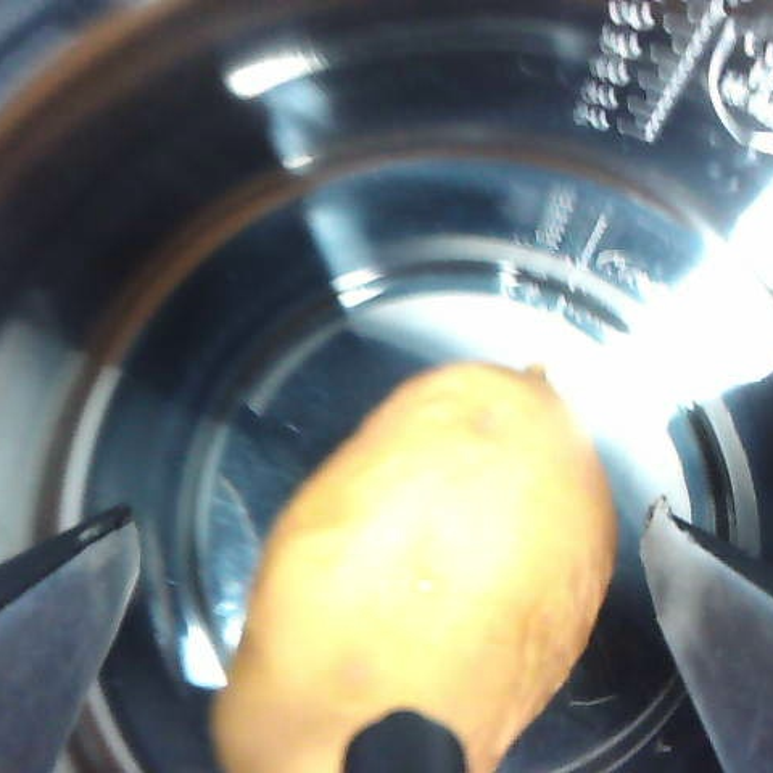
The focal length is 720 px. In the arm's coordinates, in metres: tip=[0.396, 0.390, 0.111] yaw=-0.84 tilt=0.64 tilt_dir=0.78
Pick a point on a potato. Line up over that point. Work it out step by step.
Potato: at (421, 564)
Where the gripper would land: (392, 524)
Error right in the picture ~ 0.005 m
Error up in the picture ~ -0.007 m
Picture right, in the arm's axes = (cos(yaw), sin(yaw)) = (cos(-0.84), sin(-0.84)) = (0.667, -0.745)
Picture up, in the arm's axes = (-sin(yaw), cos(yaw)) = (0.745, 0.667)
Move = error right * picture right + error up * picture up = 0.005 * (0.667, -0.745) + (-0.007) * (0.745, 0.667) = (-0.002, -0.008) m
Goal = tip + move = (0.396, 0.390) + (-0.002, -0.008) = (0.394, 0.382) m
Distance to move = sqrt((-0.002)**2 + (-0.008)**2) = 0.008 m
Lined up before moving (within 0.02 m)? 0.008 < 0.02, so yes
